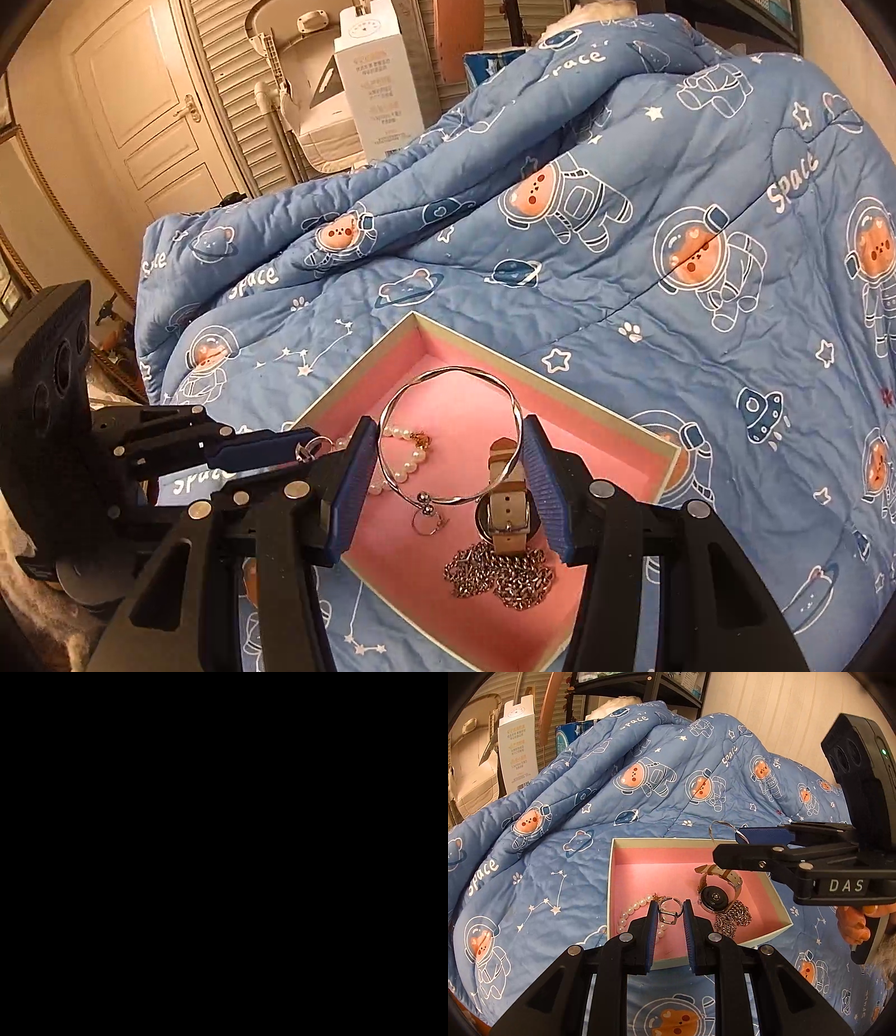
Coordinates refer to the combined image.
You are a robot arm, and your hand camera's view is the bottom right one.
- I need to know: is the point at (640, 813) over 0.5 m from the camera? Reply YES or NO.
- NO
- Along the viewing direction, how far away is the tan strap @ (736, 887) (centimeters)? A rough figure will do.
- approximately 18 cm
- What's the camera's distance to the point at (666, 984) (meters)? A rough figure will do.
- approximately 0.14 m
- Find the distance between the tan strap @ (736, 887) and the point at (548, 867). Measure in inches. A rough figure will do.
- approximately 10 in
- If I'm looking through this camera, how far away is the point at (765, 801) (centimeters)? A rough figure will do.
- approximately 41 cm
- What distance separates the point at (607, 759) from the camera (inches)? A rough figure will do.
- approximately 10 in
